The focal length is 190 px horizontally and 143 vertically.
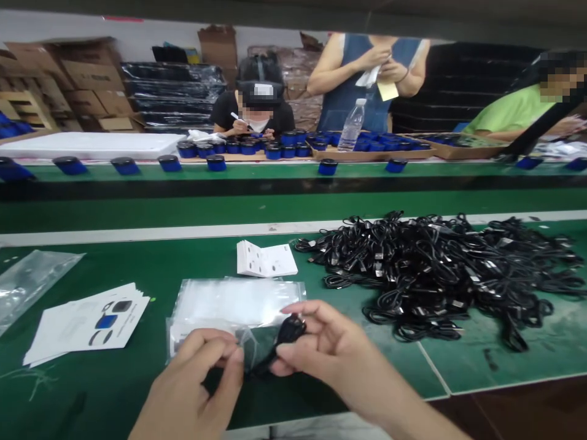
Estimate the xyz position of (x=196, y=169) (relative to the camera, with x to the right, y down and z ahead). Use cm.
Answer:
(-34.6, -24.0, 66.3)

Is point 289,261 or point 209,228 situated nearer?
point 289,261

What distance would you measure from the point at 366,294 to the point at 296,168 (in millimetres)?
558

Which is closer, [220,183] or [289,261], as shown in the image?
[289,261]

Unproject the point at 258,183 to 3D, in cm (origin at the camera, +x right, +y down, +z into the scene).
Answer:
(-18.9, -26.0, 102.1)

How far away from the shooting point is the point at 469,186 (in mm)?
1125

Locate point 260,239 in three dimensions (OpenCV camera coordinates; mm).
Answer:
(-67, 52, 387)

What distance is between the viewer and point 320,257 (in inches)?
13.13

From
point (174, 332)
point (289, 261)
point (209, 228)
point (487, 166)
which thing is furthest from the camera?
point (487, 166)

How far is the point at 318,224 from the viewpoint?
0.43m

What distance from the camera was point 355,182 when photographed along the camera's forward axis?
3.549 feet

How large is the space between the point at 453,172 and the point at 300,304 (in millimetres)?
1005

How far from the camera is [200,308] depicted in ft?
0.81

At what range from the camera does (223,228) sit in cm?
38.8

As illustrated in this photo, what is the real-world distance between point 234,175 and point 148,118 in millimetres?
2514

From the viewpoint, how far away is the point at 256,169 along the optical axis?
0.66 metres

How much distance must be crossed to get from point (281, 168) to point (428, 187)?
0.93 metres

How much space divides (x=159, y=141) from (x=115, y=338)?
2.771ft

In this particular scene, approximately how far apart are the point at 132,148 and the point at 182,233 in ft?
1.93

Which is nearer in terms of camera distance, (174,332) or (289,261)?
(174,332)

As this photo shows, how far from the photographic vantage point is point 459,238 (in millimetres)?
316

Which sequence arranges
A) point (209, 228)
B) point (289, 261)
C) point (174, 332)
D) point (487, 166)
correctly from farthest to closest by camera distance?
point (487, 166) > point (209, 228) > point (289, 261) > point (174, 332)

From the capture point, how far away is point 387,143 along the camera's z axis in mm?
812
